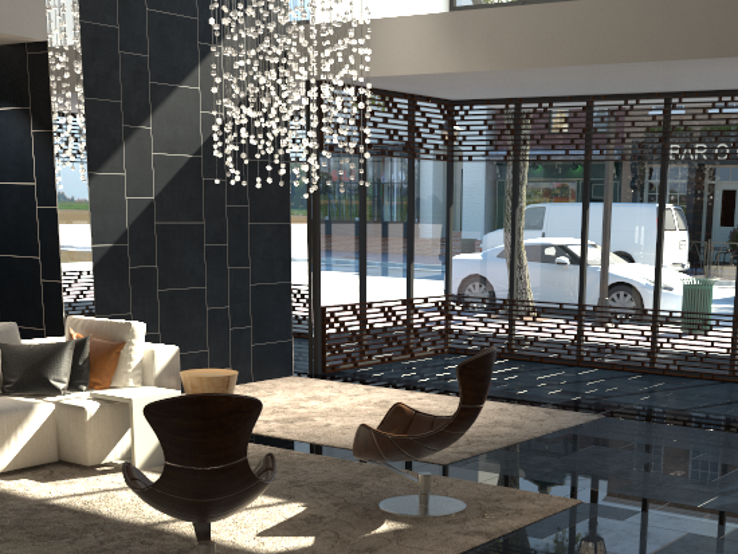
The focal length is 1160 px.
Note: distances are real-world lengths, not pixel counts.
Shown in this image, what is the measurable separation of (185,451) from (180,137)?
19.5ft

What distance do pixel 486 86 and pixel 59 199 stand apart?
4.39m

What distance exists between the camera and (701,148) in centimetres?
1144

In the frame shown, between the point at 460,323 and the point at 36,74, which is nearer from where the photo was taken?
the point at 36,74

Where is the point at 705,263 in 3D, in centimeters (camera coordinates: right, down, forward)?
(335, -14, 1150)

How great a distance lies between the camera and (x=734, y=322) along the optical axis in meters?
11.2

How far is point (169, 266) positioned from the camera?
1019cm

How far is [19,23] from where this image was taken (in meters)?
9.04

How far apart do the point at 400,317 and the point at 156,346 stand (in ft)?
16.0

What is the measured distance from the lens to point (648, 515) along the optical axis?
6227 millimetres

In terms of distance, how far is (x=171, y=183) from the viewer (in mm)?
10193

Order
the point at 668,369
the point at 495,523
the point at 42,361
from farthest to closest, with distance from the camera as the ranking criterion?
the point at 668,369, the point at 42,361, the point at 495,523

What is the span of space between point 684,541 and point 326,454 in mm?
2869

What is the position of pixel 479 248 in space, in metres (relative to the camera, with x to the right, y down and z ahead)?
(1.25, -0.30, 13.16)

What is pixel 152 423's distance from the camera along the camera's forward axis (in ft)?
15.4

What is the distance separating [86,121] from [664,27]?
14.9 ft

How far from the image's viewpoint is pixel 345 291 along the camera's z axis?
1204 centimetres

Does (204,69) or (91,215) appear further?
(204,69)

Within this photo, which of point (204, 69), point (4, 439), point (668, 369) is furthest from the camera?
point (668, 369)

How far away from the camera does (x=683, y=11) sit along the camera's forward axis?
918 centimetres

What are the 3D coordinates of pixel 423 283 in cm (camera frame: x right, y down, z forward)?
(61, 9, 1311)

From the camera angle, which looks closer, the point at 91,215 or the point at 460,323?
the point at 91,215

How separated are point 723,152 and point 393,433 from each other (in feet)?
20.2
